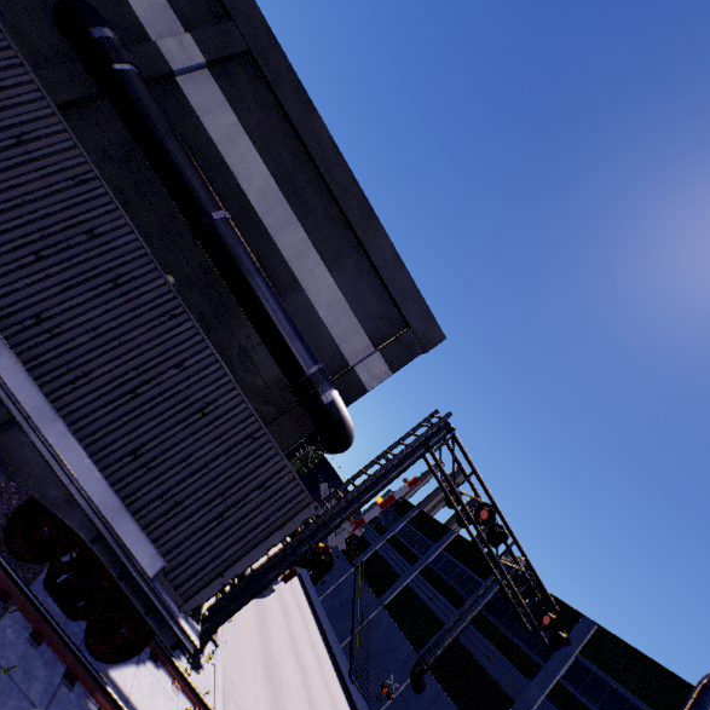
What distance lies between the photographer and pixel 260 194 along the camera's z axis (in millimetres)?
11941

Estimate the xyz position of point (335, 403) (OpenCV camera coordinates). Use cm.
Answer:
(-52, 133, 1087)

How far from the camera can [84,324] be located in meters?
6.21

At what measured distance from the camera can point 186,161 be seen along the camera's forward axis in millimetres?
9937

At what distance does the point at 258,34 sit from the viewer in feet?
39.1

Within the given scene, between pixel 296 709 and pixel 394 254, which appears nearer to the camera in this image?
pixel 394 254

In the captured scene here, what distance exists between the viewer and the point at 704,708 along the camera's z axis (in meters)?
18.2

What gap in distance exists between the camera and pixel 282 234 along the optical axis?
12100 millimetres

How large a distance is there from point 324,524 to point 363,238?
8773 millimetres

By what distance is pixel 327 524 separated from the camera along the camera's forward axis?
10.7 meters

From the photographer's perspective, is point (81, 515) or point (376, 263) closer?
point (81, 515)

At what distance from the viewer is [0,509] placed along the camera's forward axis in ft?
21.7

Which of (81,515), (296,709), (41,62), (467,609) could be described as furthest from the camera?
(467,609)

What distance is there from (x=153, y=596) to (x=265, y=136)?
12.2 m

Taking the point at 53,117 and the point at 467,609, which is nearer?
the point at 53,117

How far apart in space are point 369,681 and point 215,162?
37379 mm

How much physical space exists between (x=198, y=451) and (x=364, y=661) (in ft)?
114

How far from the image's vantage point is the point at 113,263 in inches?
250

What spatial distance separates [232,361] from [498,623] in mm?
30348

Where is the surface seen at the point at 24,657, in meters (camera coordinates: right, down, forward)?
(-4.34, 3.97, 5.34)

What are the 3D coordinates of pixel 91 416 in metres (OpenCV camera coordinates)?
(-4.08, 0.94, 6.16)

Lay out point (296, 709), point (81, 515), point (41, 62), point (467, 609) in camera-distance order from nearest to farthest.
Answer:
1. point (81, 515)
2. point (41, 62)
3. point (296, 709)
4. point (467, 609)

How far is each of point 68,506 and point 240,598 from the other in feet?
18.6
